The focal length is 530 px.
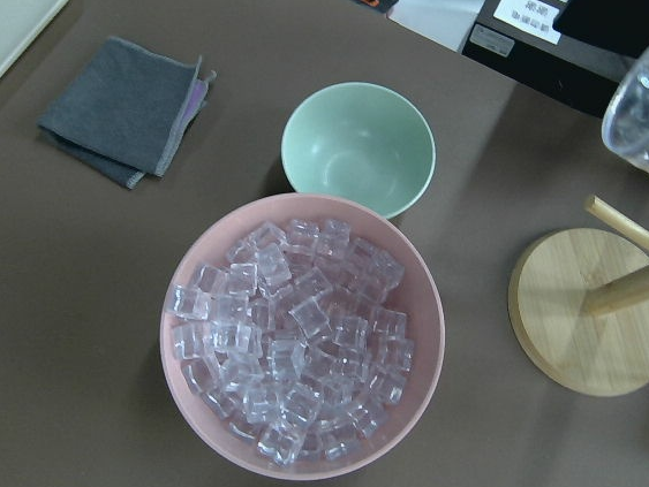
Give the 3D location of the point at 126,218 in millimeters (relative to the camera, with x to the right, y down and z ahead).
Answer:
(-183, -24, 496)

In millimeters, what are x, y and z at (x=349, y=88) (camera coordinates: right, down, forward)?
(23, -141, 480)

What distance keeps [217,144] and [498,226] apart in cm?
28.2

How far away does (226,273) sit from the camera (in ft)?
1.341

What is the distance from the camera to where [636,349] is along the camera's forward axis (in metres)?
0.457

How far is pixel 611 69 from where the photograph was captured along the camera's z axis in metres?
0.587

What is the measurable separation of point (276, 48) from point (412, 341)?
1.114ft

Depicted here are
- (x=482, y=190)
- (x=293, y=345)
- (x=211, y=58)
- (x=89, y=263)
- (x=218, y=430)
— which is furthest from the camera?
(x=211, y=58)

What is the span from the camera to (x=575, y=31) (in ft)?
1.692

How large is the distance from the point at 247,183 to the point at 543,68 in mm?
380

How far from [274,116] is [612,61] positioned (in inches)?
15.21

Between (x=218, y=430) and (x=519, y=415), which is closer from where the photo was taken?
(x=218, y=430)

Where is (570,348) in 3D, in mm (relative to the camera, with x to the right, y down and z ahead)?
(211, 90, 456)

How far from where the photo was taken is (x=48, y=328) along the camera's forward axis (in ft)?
1.516

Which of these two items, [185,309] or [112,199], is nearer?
[185,309]

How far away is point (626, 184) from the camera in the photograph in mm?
520

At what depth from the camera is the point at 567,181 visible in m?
0.519

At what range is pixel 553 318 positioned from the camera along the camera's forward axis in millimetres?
463

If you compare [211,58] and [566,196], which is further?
[211,58]

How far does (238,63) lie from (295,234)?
23.0cm

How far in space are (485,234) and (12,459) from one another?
445mm

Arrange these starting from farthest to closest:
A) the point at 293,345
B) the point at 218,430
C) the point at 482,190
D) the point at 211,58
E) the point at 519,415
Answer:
1. the point at 211,58
2. the point at 482,190
3. the point at 519,415
4. the point at 293,345
5. the point at 218,430

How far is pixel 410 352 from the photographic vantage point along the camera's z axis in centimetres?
39.8
